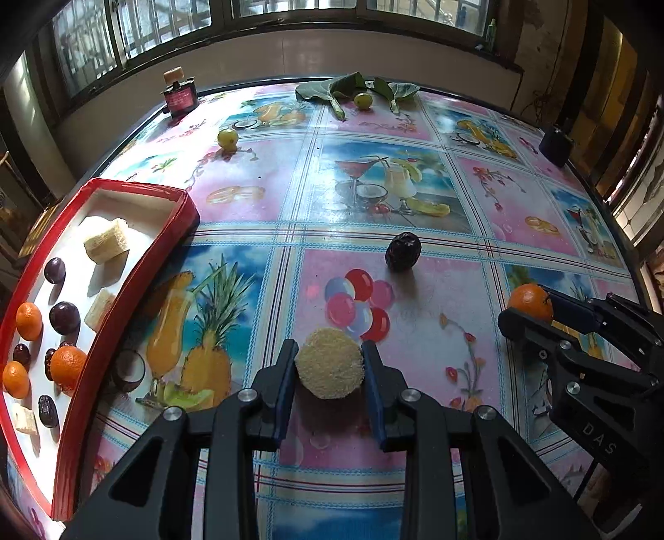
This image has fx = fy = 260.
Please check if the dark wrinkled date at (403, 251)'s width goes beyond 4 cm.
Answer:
No
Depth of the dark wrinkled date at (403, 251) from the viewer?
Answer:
The camera is 13.3 cm from the dark wrinkled date at (403, 251).
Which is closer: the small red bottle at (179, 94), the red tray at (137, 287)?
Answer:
The red tray is closer.
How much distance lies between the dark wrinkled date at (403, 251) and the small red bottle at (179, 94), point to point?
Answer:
Estimated: 42.9 cm.
